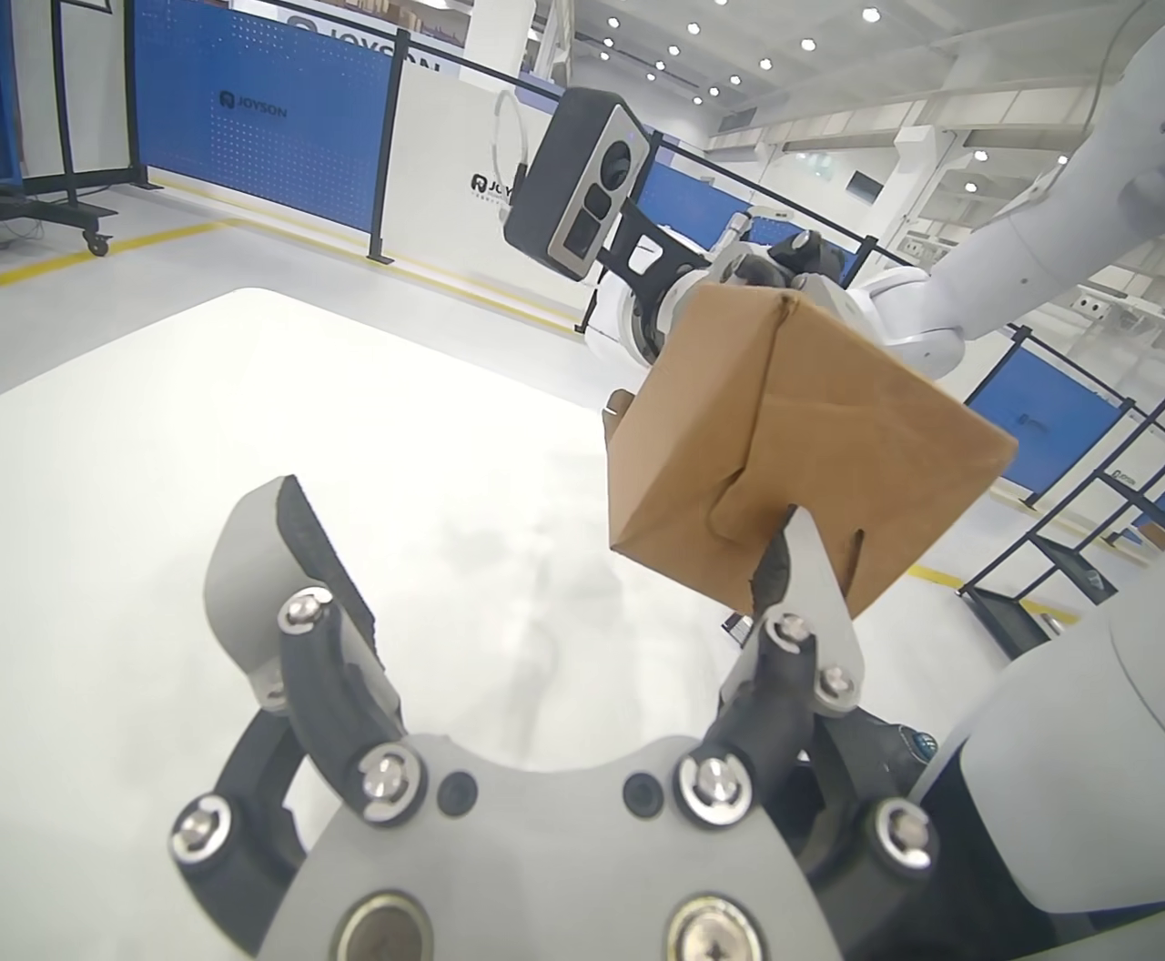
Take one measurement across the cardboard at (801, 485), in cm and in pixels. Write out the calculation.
Real size ~ 9.9 cm
Edge pixels: (646, 379), (913, 562)
Apparent size = sqrt((913 - 646)**2 + (562 - 379)**2) = 324 px
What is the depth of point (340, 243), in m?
2.704
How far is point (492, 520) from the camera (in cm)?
39.8
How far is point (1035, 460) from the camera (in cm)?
331.5
